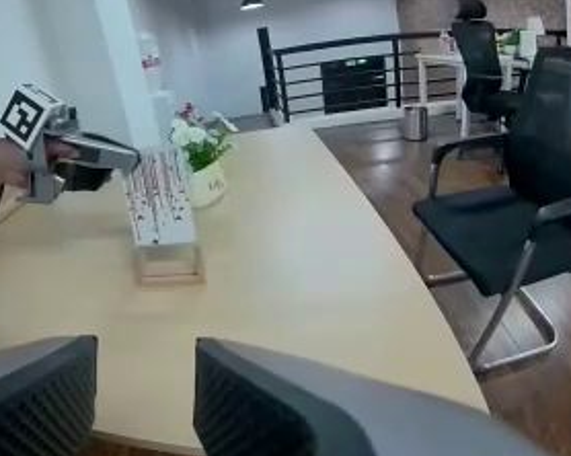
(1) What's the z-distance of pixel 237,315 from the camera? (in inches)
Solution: 15.0 in.
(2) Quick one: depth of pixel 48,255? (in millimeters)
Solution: 462 mm.
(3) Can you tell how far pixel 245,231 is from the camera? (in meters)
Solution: 0.544 m.
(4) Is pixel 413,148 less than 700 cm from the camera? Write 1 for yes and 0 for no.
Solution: 1
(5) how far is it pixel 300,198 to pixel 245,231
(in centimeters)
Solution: 15.4 cm.
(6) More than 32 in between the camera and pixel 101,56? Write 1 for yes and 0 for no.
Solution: 1
